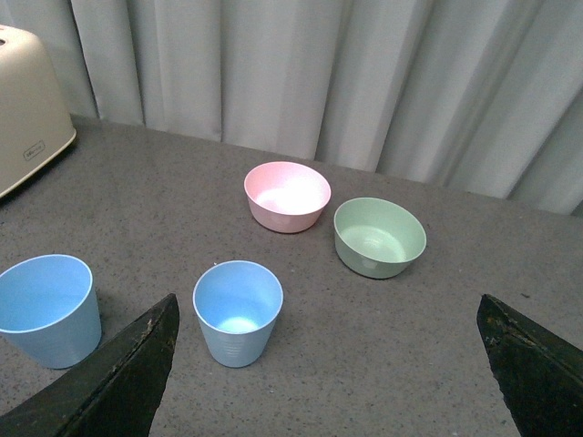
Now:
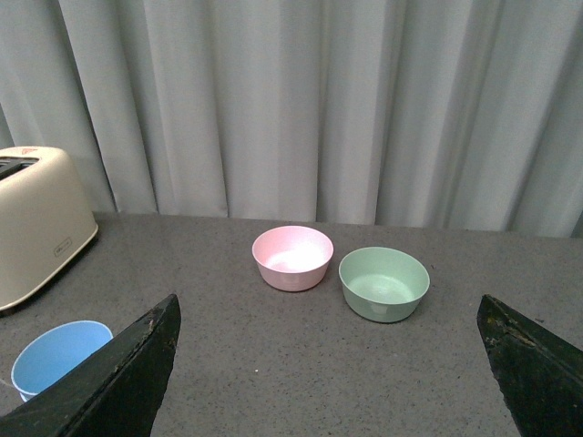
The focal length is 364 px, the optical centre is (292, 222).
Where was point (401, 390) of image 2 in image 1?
[379, 348]
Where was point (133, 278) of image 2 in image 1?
[112, 195]
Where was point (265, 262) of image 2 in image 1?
[256, 198]
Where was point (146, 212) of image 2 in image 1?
[131, 123]
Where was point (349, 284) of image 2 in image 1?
[342, 234]
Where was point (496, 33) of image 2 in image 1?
out of view
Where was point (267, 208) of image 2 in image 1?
[264, 138]
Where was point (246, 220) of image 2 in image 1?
[240, 148]
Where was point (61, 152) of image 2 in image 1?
[33, 37]
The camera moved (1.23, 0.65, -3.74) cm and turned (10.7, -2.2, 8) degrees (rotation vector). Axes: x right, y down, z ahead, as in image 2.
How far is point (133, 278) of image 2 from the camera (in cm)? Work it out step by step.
Same point in image 1: (112, 195)
Lens distortion: small
Corrected for the turn = (112, 195) rotated by (-10.7, 2.2, -8) degrees = (130, 287)
Disparity in y = 287 - 278 = 9 px, too small to triangulate
Depth by eye ≈ 54.7 cm
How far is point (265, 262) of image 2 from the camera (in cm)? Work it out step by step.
Same point in image 1: (256, 198)
Lens distortion: small
Corrected for the turn = (256, 198) rotated by (-10.7, 2.2, -8) degrees = (272, 270)
Disparity in y = 270 - 262 = 8 px, too small to triangulate
Depth by eye ≈ 56.2 cm
